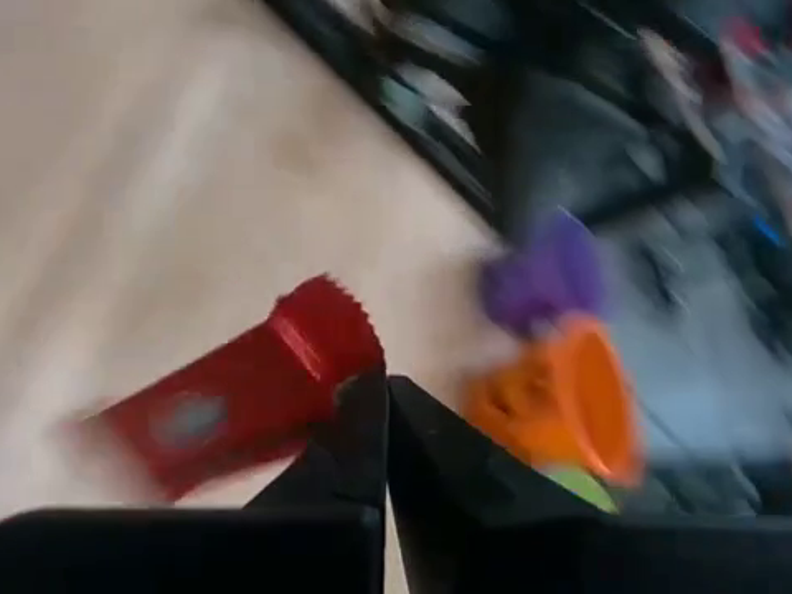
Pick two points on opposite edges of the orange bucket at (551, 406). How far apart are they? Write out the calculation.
Actual size: about 16.0 cm
Opposite edges: (521, 353), (618, 483)
Size in the image = sqrt((618 - 521)^2 + (483 - 353)^2) = 162 px
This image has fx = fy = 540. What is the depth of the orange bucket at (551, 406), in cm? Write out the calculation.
Distance = focal length * actual size / size in the image = 540 * 16.0 / 162 = 53.3 cm
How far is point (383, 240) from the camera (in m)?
0.582
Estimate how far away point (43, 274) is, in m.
0.336
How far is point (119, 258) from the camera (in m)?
0.374
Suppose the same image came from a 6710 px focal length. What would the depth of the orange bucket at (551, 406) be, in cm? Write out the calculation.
Distance = focal length * actual size / size in the image = 6710 * 16.0 / 162 = 662.7 cm
